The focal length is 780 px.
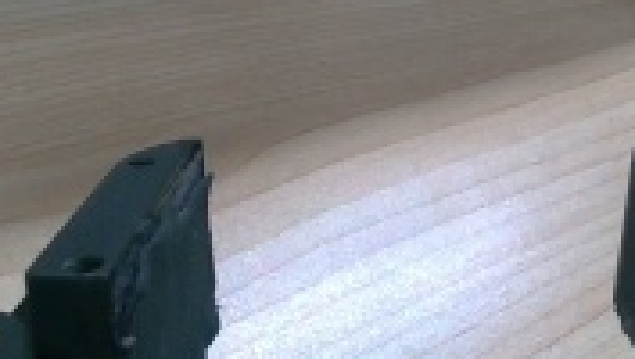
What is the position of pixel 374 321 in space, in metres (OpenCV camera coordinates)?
(0.013, 0.032, 0.173)

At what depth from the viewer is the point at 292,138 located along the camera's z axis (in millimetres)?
199

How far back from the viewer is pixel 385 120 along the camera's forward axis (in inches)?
8.26

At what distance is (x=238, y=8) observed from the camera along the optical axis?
0.729 ft

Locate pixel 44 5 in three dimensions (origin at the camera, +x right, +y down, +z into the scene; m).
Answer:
(-0.070, -0.044, 0.207)

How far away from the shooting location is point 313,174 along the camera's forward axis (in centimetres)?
19.4

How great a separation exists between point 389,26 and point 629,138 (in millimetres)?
79

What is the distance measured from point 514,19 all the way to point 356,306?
0.399 feet

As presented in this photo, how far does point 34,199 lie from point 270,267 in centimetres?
5.3

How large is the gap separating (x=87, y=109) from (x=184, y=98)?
2.3 cm

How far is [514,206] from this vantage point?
20.3cm

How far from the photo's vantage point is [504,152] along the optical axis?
213 millimetres

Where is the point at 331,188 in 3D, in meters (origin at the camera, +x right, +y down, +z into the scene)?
(0.004, 0.002, 0.193)

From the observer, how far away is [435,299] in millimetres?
180

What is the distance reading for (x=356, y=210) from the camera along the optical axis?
190 millimetres

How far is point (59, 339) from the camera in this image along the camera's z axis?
7.7 cm
